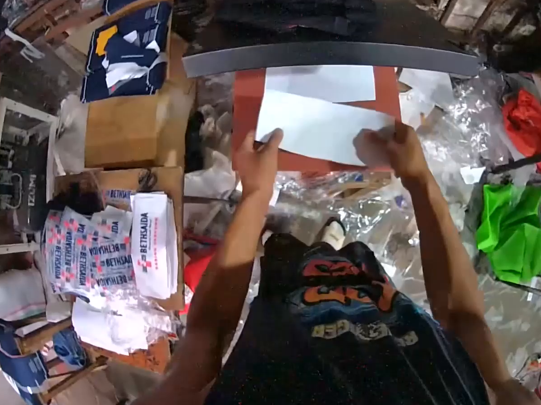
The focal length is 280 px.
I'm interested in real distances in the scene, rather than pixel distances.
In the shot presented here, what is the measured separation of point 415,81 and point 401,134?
47.37 inches

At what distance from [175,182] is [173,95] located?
2.272 ft

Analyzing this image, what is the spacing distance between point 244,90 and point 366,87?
0.286 meters

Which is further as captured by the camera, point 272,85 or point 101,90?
point 101,90

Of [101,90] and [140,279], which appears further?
[101,90]

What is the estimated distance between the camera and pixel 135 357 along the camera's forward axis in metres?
0.727

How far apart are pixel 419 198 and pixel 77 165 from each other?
79.11 inches

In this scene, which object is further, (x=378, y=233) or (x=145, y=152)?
(x=378, y=233)

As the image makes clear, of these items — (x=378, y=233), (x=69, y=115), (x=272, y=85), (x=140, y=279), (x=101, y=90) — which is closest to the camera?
(x=272, y=85)

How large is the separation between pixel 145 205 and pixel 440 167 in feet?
4.652

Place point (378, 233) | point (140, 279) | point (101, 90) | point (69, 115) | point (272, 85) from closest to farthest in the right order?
point (272, 85) → point (140, 279) → point (101, 90) → point (378, 233) → point (69, 115)

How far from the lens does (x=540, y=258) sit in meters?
1.028

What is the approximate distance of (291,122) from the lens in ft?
1.610

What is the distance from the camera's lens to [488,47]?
1155 mm

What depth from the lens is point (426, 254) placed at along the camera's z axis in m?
0.387

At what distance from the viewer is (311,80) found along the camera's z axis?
1.946 feet

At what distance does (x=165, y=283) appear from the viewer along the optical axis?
0.678m

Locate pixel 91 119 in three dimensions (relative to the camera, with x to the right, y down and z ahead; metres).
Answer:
(-0.741, -0.341, 0.928)

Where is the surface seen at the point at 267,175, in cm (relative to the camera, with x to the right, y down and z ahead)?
(-0.6, -4.6, 46.8)

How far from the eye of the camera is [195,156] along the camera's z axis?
1.357 metres

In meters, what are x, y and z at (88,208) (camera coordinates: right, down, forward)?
(-0.600, 0.017, 0.770)

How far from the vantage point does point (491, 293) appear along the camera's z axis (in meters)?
1.228

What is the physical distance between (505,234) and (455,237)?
1.247 metres
